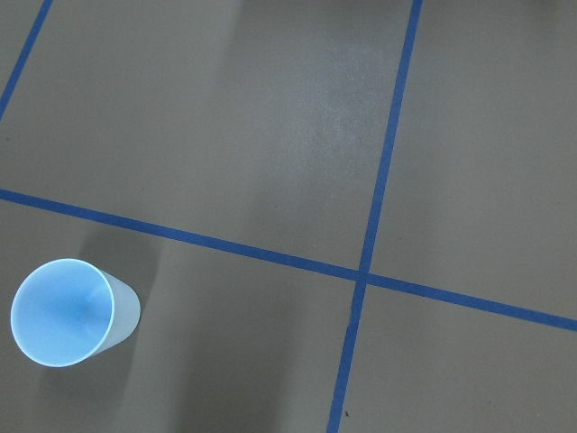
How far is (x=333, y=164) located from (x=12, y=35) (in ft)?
1.236

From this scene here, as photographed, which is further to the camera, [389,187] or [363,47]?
[363,47]

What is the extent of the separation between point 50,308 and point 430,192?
0.355 meters

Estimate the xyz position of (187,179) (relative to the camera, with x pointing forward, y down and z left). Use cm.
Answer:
(41.1, -3.5, 10.0)

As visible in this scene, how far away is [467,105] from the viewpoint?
1.390 feet

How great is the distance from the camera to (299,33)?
44.5cm

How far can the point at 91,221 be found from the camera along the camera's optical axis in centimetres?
40.4

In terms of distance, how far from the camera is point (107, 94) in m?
0.433

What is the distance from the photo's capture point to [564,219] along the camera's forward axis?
397 millimetres

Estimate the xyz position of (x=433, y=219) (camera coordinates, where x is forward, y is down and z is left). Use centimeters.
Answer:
(39.9, 0.4, -13.9)

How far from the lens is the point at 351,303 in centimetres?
38.3

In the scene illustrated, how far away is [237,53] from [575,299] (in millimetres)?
408

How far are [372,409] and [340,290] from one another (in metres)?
0.106

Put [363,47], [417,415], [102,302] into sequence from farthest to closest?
[363,47] → [102,302] → [417,415]

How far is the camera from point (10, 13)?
0.457 meters

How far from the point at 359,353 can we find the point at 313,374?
45 mm

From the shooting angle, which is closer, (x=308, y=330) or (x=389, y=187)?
(x=308, y=330)

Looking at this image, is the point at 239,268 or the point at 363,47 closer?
the point at 239,268

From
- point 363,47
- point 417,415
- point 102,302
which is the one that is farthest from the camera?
point 363,47

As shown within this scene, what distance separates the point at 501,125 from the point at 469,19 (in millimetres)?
125

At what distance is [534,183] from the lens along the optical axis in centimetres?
40.5

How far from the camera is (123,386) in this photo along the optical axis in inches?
14.58

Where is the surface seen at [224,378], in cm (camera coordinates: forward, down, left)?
(37.1, 14.6, 5.8)
